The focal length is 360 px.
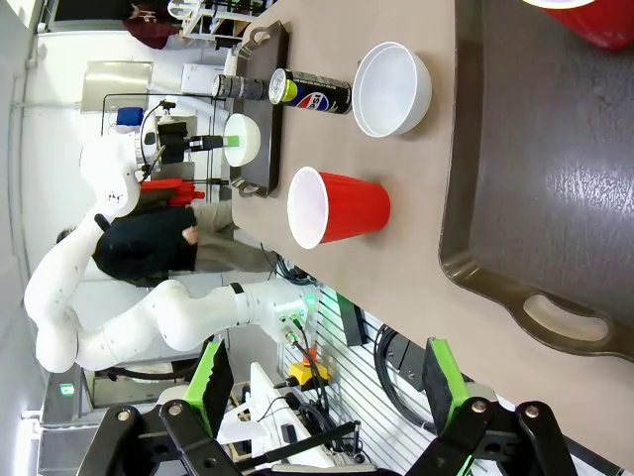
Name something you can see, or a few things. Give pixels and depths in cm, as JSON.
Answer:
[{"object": "tray", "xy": [555, 198], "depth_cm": 26.2}]

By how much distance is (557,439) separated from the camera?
7.6 centimetres

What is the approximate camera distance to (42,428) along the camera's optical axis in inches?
98.46

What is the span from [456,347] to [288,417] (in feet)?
2.611

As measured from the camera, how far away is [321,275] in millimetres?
618

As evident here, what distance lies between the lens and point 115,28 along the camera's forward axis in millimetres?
3495

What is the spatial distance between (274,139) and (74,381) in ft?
15.185

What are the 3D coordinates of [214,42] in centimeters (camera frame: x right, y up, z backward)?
(-133.2, 260.9, -398.3)

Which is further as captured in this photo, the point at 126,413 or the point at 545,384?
the point at 545,384

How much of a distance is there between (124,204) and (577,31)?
763 mm

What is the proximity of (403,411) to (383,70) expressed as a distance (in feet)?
1.988

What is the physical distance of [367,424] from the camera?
76.8cm

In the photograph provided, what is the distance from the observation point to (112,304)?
13.939ft

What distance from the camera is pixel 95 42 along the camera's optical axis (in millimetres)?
3348

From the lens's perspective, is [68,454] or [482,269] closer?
[482,269]

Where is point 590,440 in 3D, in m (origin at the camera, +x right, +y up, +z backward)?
(0.250, -0.179, -0.223)

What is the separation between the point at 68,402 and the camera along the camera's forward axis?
10.501 feet
